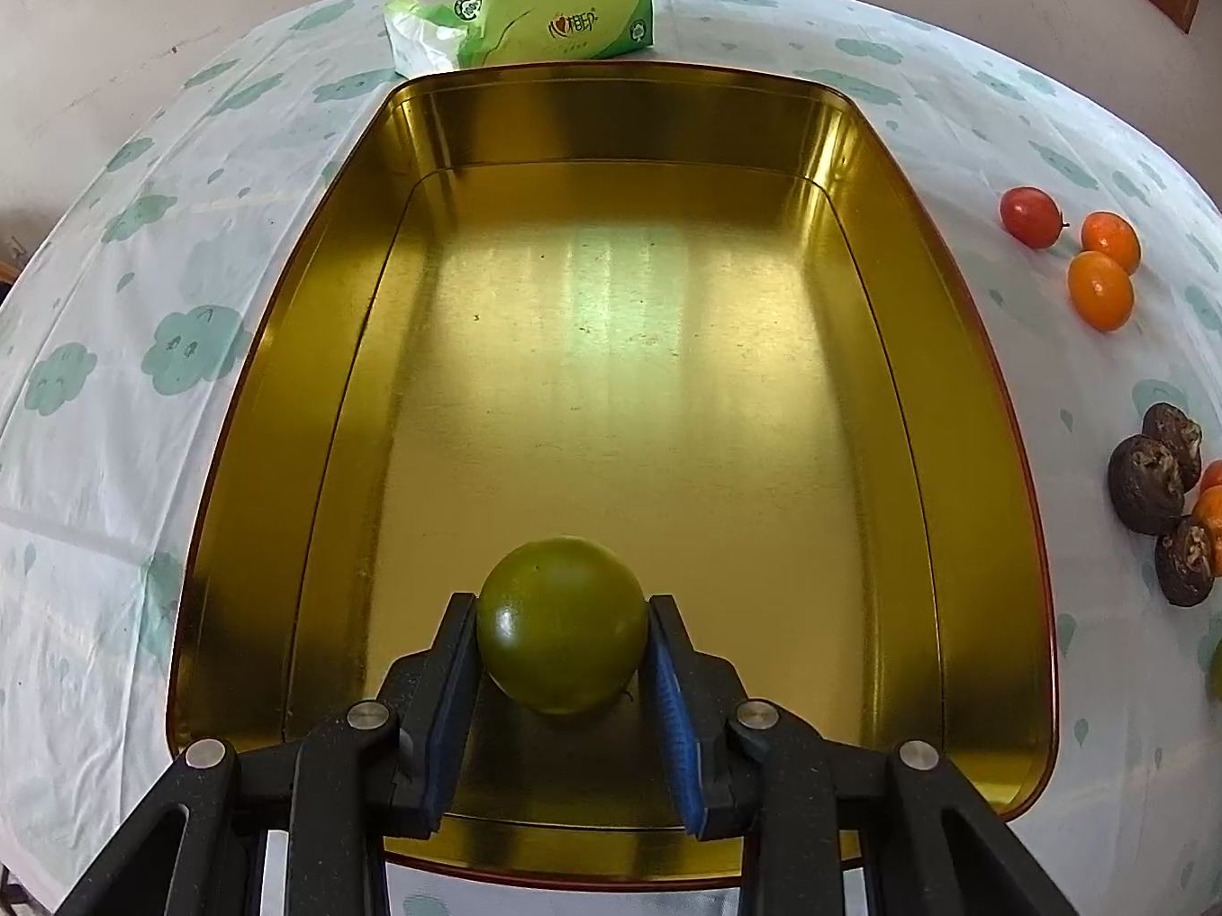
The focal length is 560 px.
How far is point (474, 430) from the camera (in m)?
0.157
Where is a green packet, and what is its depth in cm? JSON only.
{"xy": [574, 17], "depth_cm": 22.1}
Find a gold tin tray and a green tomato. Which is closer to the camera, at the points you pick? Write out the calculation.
Gold tin tray: at (665, 313), depth ≈ 17.2 cm
Green tomato: at (559, 606), depth ≈ 10.3 cm
Comparison: 10.3 < 17.2
Closer: green tomato
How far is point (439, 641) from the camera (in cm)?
9.9
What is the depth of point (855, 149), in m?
0.157
